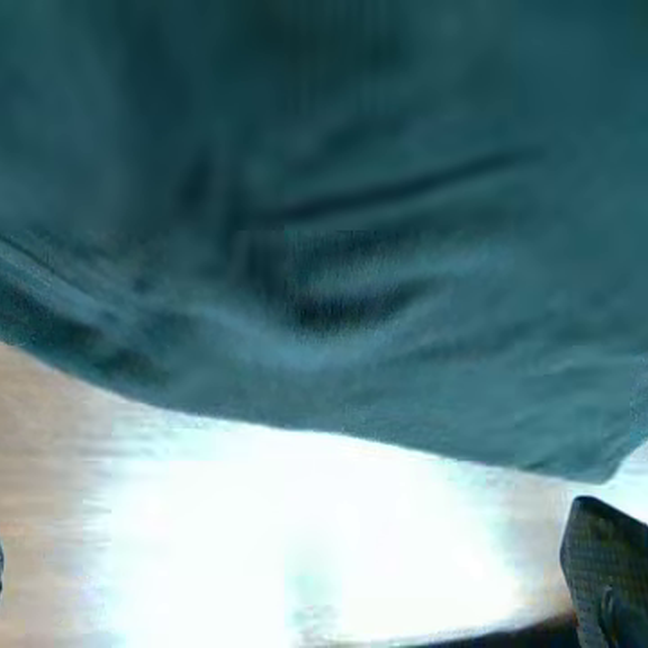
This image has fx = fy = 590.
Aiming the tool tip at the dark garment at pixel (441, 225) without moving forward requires 3.9 centimeters to the right and 3.1 centimeters up.
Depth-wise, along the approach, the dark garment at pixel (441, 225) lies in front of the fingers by 6.9 centimeters.
